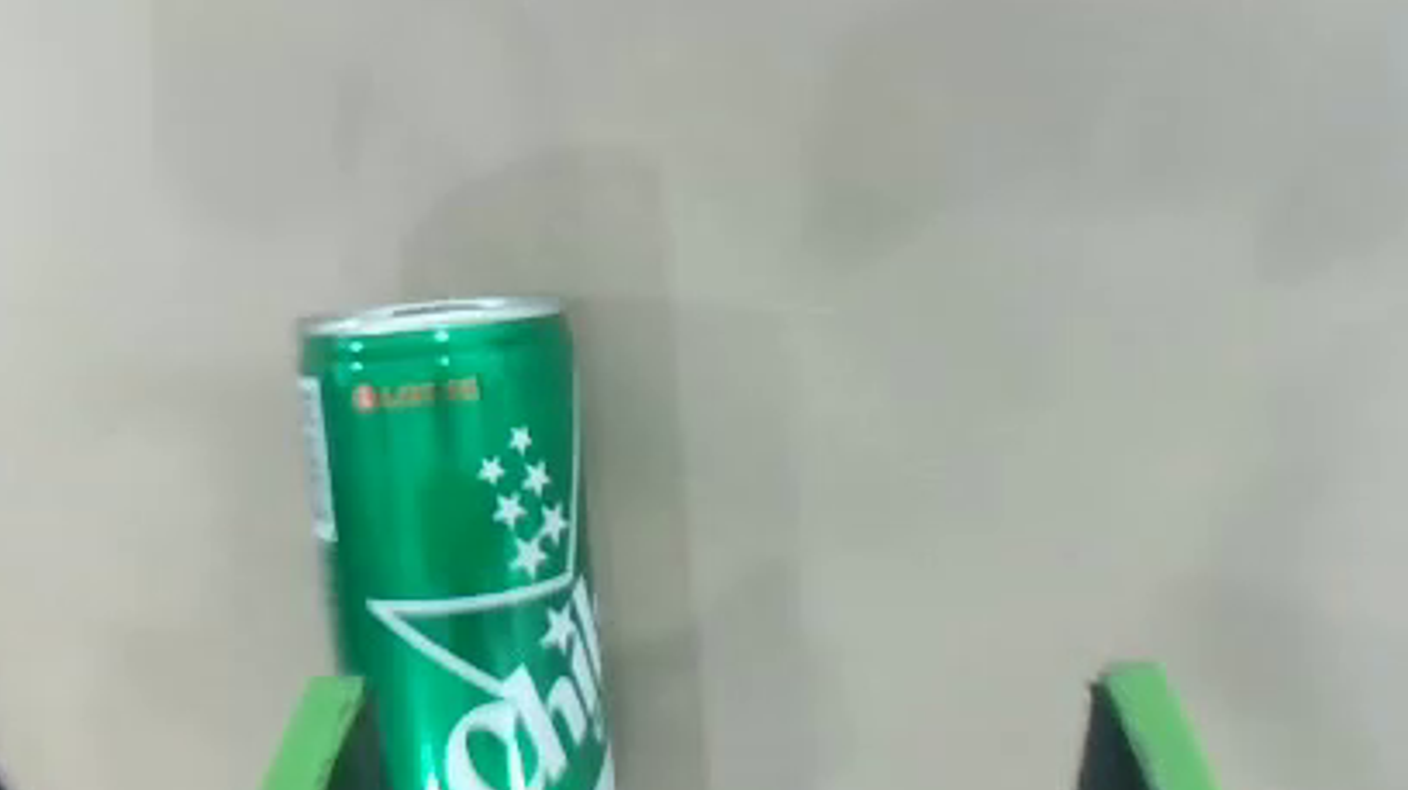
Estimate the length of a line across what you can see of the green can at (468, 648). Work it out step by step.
Actual span ≈ 4.7 cm
Edge pixels: (343, 660), (598, 636)
Apparent span = √((598 - 343)² + (660 - 636)²) = 256 px
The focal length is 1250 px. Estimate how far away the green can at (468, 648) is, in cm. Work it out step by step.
Depth = focal length × actual span / apparent span = 1250 × 4.7 / 256 = 22.9 cm
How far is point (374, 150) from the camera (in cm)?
25.7
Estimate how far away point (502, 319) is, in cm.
21.7
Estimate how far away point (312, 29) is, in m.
0.257
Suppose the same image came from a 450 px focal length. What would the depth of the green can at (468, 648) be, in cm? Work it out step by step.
Depth = focal length × actual span / apparent span = 450 × 4.7 / 256 = 8.3 cm
